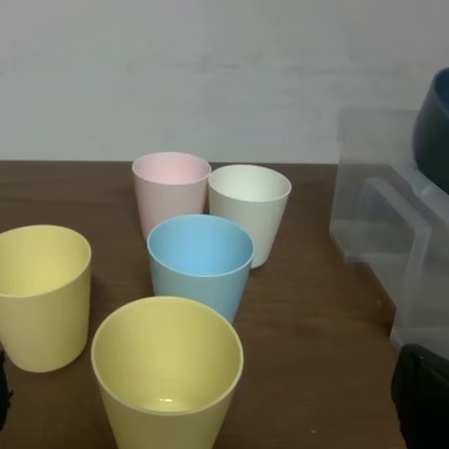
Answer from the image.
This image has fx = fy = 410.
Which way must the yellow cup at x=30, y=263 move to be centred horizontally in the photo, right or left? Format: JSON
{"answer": "right"}
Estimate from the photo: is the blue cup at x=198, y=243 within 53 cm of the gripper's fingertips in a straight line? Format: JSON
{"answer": true}
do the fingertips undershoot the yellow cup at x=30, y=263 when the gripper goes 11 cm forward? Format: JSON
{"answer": true}
